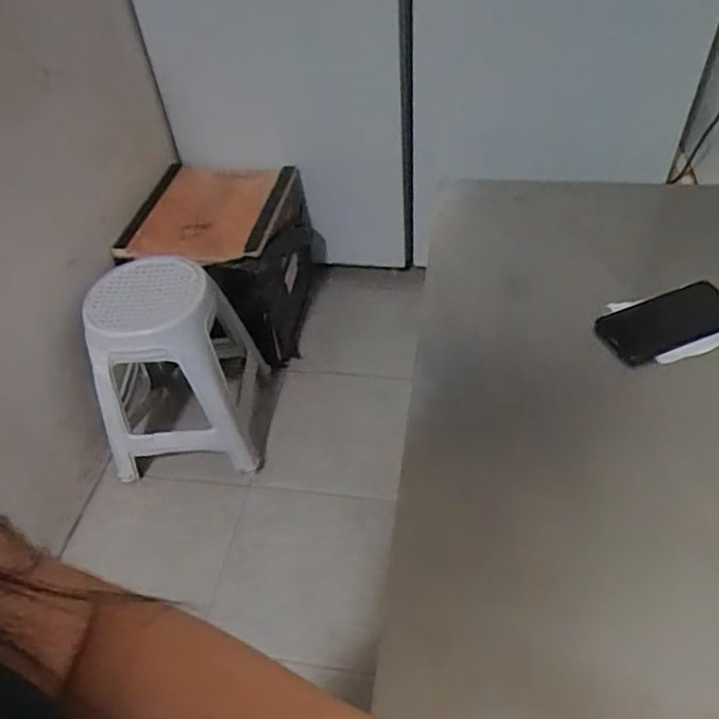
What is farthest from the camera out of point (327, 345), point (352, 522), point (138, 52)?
point (138, 52)

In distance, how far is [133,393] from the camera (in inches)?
70.41

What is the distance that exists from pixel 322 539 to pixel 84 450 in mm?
659

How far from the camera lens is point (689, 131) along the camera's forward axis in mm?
1474

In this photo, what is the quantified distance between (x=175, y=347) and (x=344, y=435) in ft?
1.77

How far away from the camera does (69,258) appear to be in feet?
5.56

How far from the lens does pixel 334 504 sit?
1540 mm

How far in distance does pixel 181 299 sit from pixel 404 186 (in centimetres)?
63.2

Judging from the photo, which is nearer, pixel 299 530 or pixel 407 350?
pixel 299 530

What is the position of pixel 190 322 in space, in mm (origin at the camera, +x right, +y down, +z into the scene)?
(-380, -82, 1401)

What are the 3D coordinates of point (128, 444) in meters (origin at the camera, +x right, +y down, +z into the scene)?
(-0.574, 0.212, 1.549)

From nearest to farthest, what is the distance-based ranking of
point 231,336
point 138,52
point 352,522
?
point 352,522 < point 231,336 < point 138,52

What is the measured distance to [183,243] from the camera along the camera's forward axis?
5.610ft

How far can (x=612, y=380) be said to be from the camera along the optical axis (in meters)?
0.74

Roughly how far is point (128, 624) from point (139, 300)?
1.22m

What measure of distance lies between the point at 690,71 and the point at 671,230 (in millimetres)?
438

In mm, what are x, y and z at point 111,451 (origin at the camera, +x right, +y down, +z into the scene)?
(-632, 234, 1587)

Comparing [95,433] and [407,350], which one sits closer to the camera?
[95,433]

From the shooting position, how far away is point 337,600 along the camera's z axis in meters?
1.39

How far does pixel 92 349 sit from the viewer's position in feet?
4.62

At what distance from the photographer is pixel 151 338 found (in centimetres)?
135.0

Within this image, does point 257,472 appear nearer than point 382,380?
Yes
